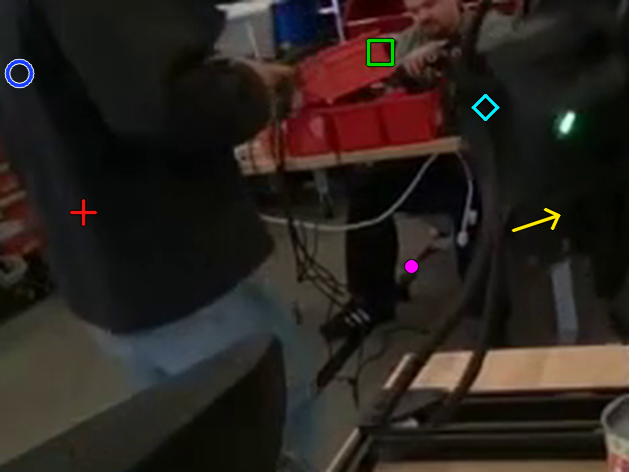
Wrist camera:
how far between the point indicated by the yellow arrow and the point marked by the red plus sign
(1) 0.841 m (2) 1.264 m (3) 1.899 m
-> (1)
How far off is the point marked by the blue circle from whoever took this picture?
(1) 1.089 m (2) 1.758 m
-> (1)
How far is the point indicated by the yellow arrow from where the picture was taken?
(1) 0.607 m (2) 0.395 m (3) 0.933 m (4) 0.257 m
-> (2)
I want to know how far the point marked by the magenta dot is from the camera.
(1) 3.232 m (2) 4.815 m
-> (1)
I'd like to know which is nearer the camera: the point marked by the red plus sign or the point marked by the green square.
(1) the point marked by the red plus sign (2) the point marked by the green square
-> (1)
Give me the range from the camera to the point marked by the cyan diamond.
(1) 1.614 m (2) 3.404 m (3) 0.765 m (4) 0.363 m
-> (4)
